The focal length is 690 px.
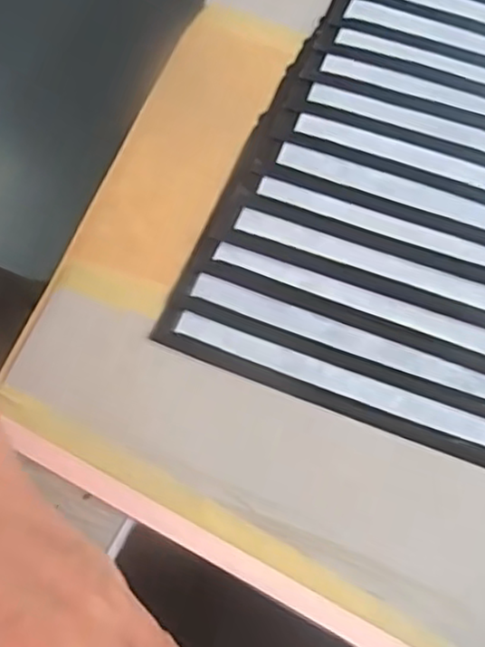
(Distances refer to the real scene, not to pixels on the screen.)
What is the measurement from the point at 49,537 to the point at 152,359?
0.343 feet

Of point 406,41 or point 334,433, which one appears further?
point 406,41

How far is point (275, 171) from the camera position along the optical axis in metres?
0.345

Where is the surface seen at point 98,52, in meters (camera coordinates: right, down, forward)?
(-0.533, -0.999, 2.529)

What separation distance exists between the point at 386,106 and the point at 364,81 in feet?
0.065

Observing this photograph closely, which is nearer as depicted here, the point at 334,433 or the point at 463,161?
the point at 334,433

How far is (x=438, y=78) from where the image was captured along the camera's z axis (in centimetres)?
36.9

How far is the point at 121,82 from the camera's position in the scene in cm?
256.6

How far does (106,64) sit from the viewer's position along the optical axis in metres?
2.538

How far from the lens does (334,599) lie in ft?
0.888

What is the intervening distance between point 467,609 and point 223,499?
10.6 cm

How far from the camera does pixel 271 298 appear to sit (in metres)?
0.322

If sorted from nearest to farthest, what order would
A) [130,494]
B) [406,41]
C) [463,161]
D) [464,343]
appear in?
[130,494]
[464,343]
[463,161]
[406,41]

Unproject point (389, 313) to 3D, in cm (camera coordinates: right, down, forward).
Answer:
(6.9, -0.5, 31.9)

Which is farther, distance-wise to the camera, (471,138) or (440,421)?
(471,138)

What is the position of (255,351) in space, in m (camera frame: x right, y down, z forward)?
(0.006, 0.013, 0.311)

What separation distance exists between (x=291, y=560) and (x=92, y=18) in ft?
8.431

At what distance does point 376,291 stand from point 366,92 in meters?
0.117

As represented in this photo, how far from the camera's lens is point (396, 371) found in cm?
31.0

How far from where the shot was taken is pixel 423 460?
0.296m

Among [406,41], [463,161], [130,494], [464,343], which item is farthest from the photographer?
[406,41]

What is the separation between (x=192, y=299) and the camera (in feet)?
1.050

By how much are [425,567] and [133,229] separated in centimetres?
20.2
